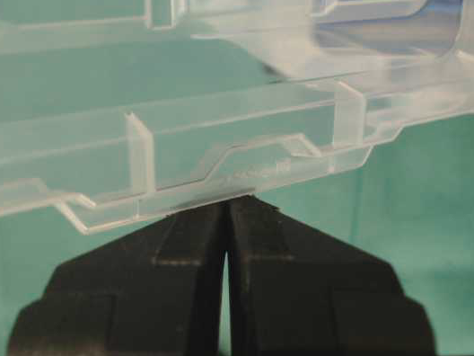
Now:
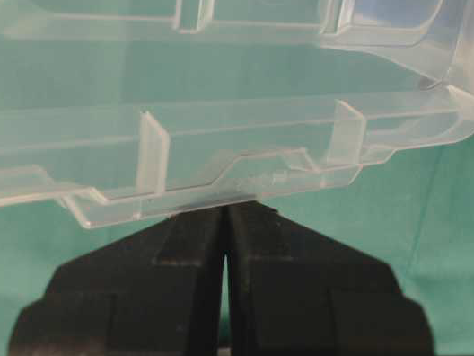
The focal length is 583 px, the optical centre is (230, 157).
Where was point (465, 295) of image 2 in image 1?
[413, 288]
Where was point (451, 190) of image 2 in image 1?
[379, 174]
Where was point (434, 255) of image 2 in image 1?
[369, 246]
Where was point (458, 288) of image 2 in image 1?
[403, 281]
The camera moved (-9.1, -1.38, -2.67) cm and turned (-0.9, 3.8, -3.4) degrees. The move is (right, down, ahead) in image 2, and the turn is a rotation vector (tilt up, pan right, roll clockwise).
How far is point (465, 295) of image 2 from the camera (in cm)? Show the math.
In image 1: (413, 288)
Lens distortion: small
Corrected for the turn = (413, 288) rotated by (0.9, -3.8, 3.4) degrees = (363, 285)
Shift in x = 363 - 465 = -102 px
Pixels from centre = 363 - 230 = 133 px
Depth = (focal length * move right - pixels from centre * move ahead) / shift = (583 * (-9.1) - 133 * (-2.67)) / (-102) = (-5305.3 - (-355.11)) / (-102) = -4950.19 / (-102) = 48.5 cm
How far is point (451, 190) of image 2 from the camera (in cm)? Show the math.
In image 1: (379, 174)
Lens distortion: small
Corrected for the turn = (379, 174) rotated by (0.9, -3.8, 3.4) degrees = (337, 172)
Shift in x = 337 - 451 = -114 px
Pixels from centre = 337 - 230 = 107 px
Depth = (focal length * move right - pixels from centre * move ahead) / shift = (583 * (-9.1) - 107 * (-2.67)) / (-114) = (-5305.3 - (-285.69)) / (-114) = -5019.61 / (-114) = 44.0 cm
